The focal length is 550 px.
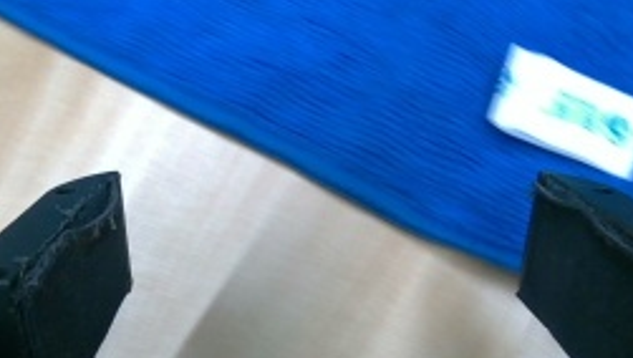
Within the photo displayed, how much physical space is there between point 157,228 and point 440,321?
67 mm

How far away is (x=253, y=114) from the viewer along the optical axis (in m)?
0.138

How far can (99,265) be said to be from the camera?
86 mm

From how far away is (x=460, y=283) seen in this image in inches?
4.71

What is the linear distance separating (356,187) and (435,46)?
0.045 metres

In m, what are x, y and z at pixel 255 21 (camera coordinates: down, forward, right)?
(-0.042, 0.151, -0.017)

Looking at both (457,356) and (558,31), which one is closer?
(457,356)

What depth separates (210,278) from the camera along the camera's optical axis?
0.396 feet

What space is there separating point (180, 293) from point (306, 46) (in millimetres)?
72

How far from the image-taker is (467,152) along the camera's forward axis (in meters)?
0.133

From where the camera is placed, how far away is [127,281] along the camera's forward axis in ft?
0.325

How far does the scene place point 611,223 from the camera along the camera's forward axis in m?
0.082

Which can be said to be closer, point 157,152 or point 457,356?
point 457,356

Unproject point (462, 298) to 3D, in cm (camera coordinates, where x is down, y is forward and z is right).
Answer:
(2.6, 11.8, 3.1)

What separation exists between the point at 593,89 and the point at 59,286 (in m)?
0.130

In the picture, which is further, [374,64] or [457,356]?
[374,64]

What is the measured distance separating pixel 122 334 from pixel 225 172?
0.145ft

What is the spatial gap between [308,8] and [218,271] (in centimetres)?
7.7

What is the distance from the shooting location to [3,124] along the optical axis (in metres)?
0.139

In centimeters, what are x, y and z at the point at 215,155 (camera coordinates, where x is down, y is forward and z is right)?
(-0.6, 13.4, -2.5)

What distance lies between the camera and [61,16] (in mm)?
154
